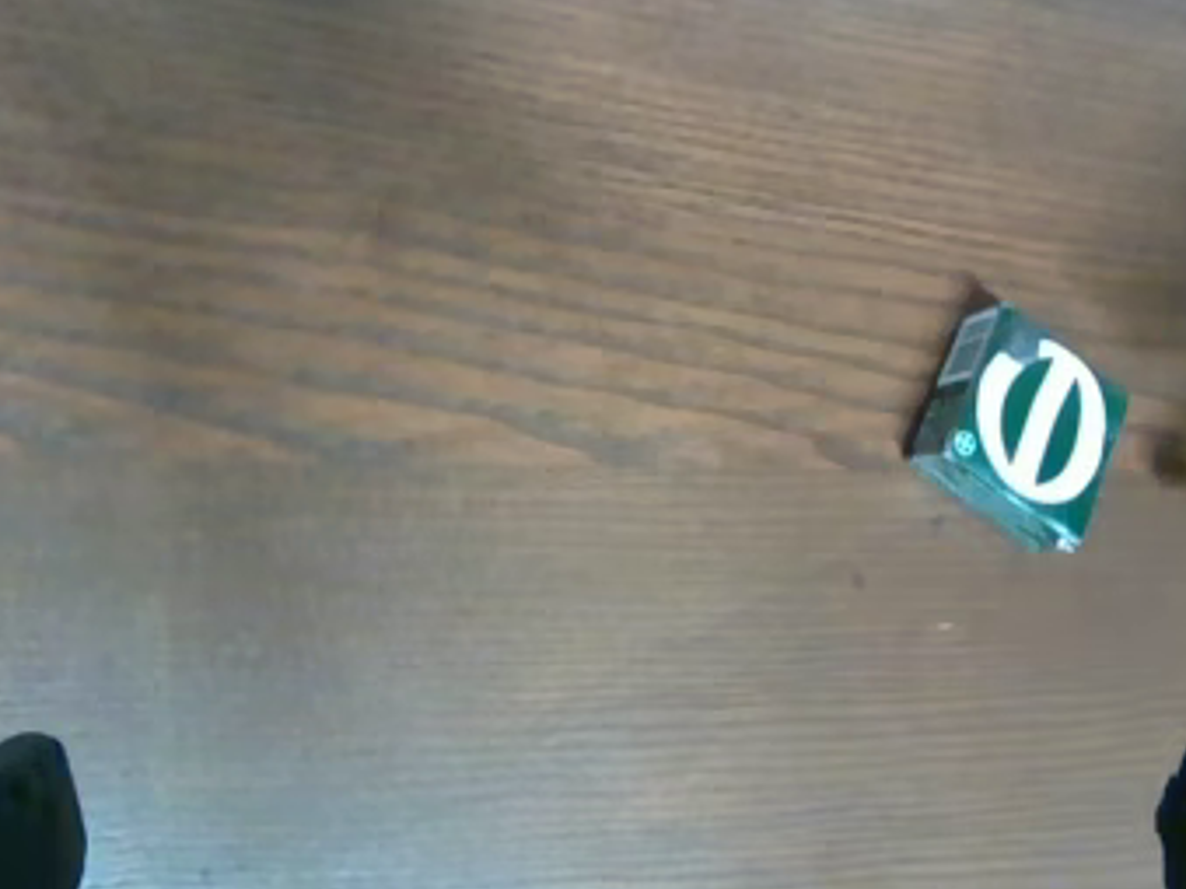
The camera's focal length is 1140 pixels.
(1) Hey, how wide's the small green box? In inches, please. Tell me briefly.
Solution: About 2.5 inches, judging by the image.
